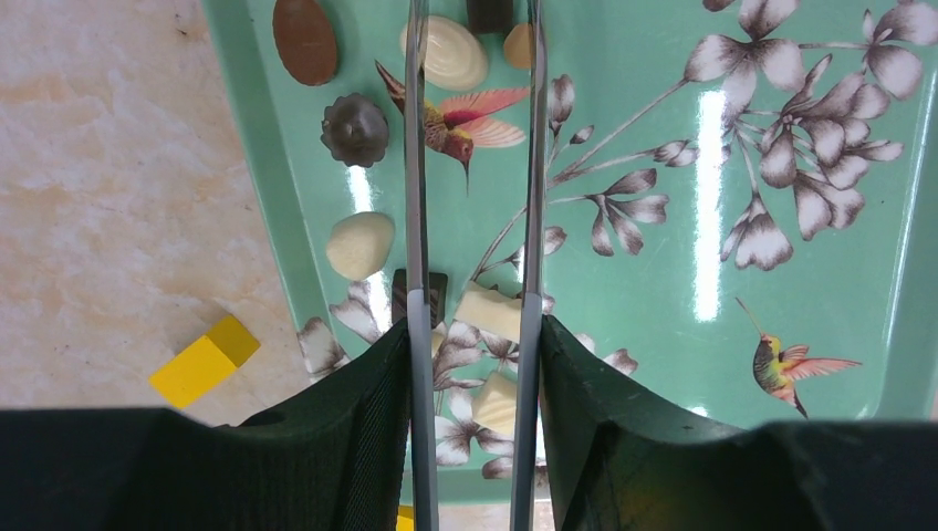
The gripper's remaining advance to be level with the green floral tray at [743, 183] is 9cm.
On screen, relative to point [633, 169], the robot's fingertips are lower.
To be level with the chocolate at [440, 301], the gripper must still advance 6cm.
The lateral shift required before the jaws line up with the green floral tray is 12cm right.
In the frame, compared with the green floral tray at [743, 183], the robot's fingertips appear lower.
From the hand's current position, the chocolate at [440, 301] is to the left.
